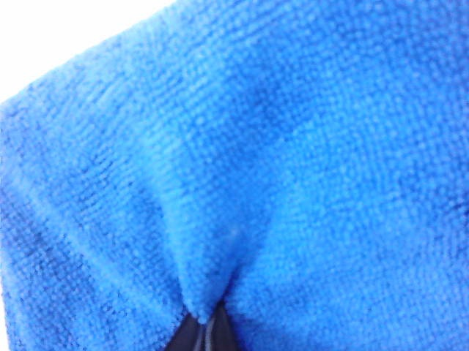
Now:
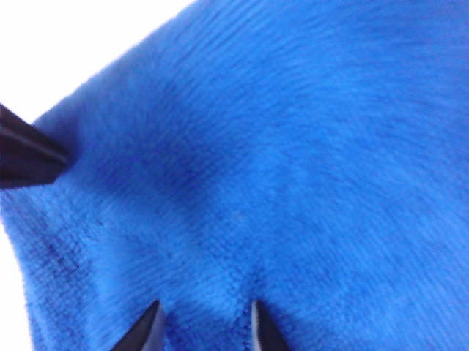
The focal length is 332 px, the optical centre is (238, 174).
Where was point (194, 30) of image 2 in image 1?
out of view
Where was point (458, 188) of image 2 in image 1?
out of view
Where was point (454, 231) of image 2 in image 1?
out of view
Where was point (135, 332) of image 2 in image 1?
on the gripper
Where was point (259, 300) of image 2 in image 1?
moved
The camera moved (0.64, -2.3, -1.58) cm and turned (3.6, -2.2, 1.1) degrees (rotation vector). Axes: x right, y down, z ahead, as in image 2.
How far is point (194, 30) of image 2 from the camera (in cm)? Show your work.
Same point in image 1: out of view, so can't triangulate
Estimated depth ≈ 8.9 cm
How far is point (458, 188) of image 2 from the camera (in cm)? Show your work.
Same point in image 1: out of view, so can't triangulate
Estimated depth ≈ 7.9 cm
